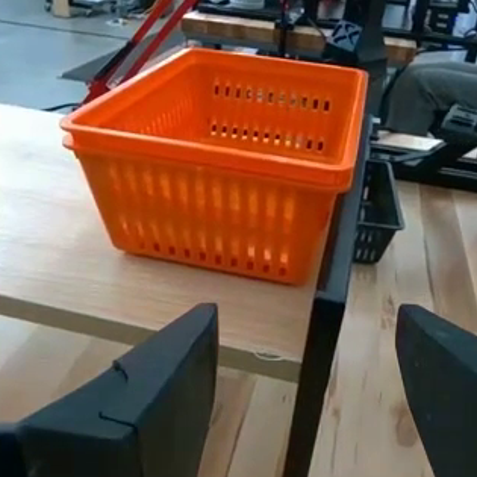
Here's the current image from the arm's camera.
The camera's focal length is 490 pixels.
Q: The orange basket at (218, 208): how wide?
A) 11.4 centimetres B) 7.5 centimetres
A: A
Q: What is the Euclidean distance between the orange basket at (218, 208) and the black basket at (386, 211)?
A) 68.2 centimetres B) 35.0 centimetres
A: B
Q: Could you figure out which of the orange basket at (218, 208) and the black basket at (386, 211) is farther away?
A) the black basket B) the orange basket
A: A
